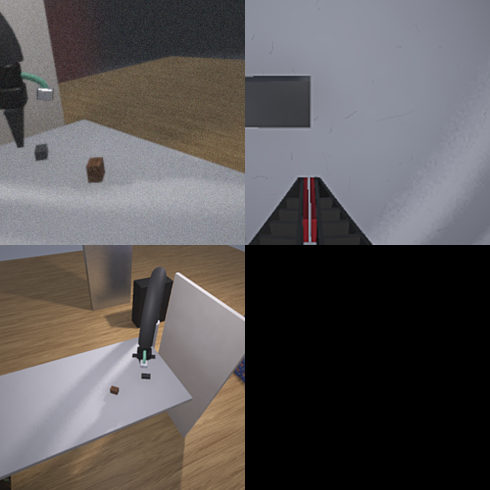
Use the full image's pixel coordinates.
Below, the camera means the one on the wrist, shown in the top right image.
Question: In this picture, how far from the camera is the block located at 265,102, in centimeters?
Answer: Roughly 10.7 cm

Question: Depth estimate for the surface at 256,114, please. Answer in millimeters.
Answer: Roughly 108 mm

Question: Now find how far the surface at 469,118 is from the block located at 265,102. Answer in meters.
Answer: Roughly 0.144 m

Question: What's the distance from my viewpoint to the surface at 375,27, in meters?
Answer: Roughly 0.127 m

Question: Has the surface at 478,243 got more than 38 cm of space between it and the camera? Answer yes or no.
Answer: No

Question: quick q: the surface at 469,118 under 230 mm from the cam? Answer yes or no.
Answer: Yes

